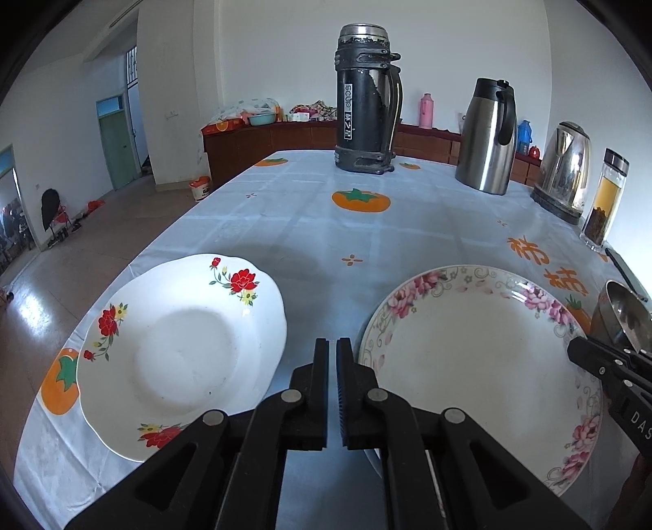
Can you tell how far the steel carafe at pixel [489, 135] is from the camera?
36.7 cm
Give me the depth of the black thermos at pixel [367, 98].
38.0 cm
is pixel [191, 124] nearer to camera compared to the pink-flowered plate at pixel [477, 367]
no
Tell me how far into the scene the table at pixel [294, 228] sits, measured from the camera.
29.6 cm
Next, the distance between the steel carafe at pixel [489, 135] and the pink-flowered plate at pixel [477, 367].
47.9 cm
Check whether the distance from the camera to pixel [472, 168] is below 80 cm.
yes
